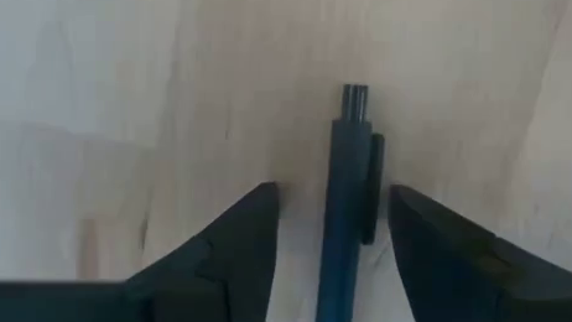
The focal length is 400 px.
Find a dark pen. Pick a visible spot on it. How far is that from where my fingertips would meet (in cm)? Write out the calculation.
Where the fingertips would meet: at (335, 212), depth ~ 10.9 cm
Dark pen: at (344, 195), depth ~ 9.5 cm
Forward = object depth - fingertip depth = 9.5 - 10.9 = -1.4 cm
Right of the fingertips ~ 0.1 cm
Down from the fingertips ~ -0.6 cm
Straight-line distance = sqrt(forward**2 + right**2 + down**2) = sqrt((-1.4)**2 + 0.1**2 + (-0.6)**2) = 1.5 cm
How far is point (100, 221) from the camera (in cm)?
10.4
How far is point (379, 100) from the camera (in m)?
0.098
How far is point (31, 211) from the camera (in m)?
0.103
